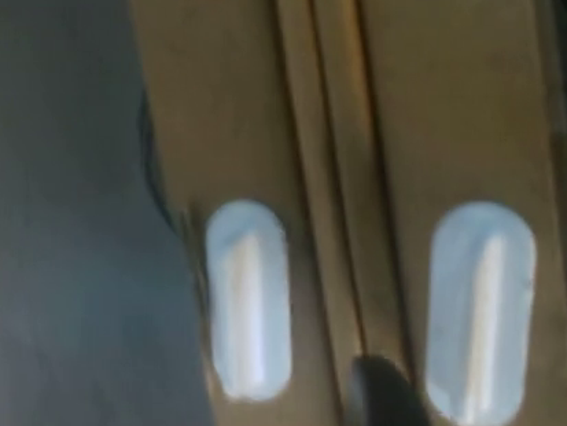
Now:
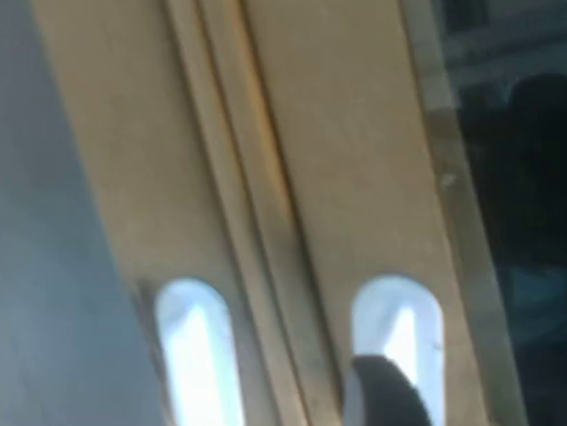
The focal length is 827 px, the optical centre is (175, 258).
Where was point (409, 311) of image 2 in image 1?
[499, 243]
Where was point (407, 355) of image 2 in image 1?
[490, 291]
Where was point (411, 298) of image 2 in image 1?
[502, 229]
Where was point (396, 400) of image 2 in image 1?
on the gripper
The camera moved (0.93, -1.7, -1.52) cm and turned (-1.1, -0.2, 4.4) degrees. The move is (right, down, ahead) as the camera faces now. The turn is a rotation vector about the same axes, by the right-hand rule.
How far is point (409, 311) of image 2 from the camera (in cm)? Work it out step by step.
Same point in image 1: (499, 243)
Lens distortion: small
With the camera's turn undone = (499, 243) rotated by (1.1, 0.2, -4.4) degrees = (500, 202)
Disparity in y = 202 - 311 = -109 px
Pixels from centre = 202 - 258 = -56 px
Depth = (focal length × move down - pixels from centre × move ahead) / disparity = (827 × (-1.7) - (-56) × (-1.52)) / (-109) = (-1405.9 - 85.12) / (-109) = -1491.02 / (-109) = 13.7 cm
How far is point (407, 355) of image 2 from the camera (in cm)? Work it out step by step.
Same point in image 1: (490, 291)
Lens distortion: small
With the camera's turn undone = (490, 291) rotated by (1.1, 0.2, -4.4) degrees = (494, 251)
Disparity in y = 251 - 355 = -104 px
Pixels from centre = 251 - 258 = -7 px
Depth = (focal length × move down - pixels from centre × move ahead) / disparity = (827 × (-1.7) - (-7) × (-1.52)) / (-104) = (-1405.9 - 10.64) / (-104) = -1416.54 / (-104) = 13.6 cm
